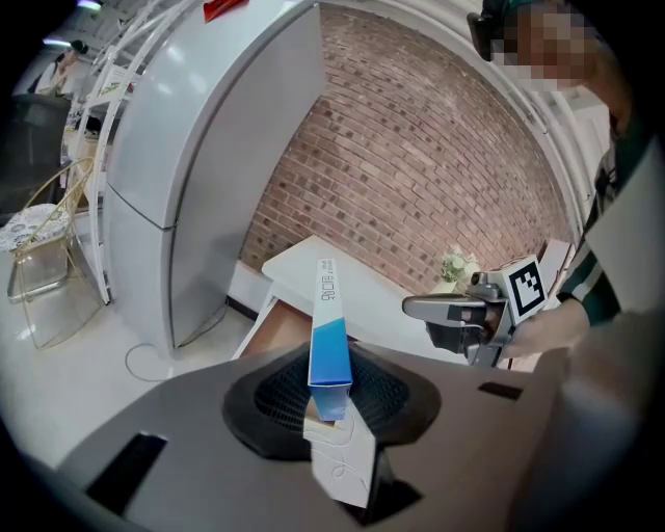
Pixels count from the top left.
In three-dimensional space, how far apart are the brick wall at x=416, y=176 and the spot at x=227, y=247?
~107.9 cm

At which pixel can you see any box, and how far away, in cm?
x=328, y=322, 10.7 cm

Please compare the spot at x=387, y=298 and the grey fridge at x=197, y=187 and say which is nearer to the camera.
The grey fridge at x=197, y=187

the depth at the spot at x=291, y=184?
~80.7 cm

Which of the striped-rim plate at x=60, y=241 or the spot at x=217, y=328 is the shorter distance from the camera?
I don't see any striped-rim plate in this image.

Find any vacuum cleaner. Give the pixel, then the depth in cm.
I can't tell, because I don't see any vacuum cleaner.

